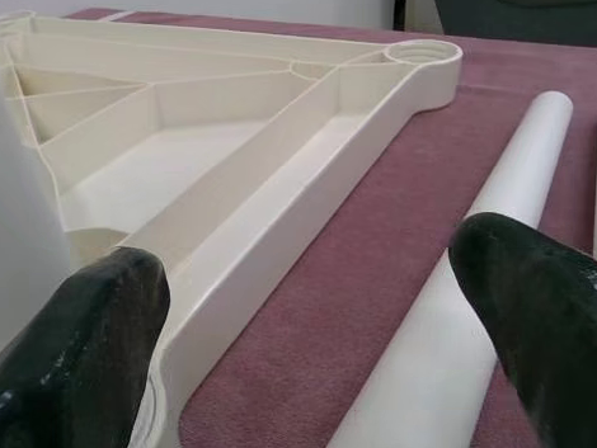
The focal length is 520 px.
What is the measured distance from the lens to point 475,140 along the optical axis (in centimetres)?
27.8

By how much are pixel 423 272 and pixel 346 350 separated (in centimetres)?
4.7

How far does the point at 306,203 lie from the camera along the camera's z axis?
192 millimetres

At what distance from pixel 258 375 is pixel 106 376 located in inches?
3.45

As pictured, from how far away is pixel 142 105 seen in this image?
28.0 cm

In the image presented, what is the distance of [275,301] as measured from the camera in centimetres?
17.8

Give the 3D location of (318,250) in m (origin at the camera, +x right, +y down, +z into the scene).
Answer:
(0.007, 0.010, 0.200)

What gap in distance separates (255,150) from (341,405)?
0.119 metres

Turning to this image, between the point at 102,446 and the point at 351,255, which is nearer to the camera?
the point at 102,446

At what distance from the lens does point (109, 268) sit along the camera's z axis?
0.081 metres

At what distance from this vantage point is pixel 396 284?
183 millimetres

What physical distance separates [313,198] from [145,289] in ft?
0.378

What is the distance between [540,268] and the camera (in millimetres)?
79

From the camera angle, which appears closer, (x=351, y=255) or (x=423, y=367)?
(x=423, y=367)

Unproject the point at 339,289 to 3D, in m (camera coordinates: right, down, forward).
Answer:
(0.014, 0.023, 0.182)

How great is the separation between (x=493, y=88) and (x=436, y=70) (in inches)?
2.65

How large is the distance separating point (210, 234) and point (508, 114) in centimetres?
20.2

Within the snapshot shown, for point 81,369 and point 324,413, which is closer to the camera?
point 81,369

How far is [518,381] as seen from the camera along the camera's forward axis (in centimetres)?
8.4

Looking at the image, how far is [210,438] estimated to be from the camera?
0.442 ft

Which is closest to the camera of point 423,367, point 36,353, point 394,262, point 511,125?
point 36,353

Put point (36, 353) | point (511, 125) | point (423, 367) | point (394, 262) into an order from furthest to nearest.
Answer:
1. point (511, 125)
2. point (394, 262)
3. point (423, 367)
4. point (36, 353)

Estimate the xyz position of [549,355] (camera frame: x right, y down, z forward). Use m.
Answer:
(0.035, 0.019, 0.075)
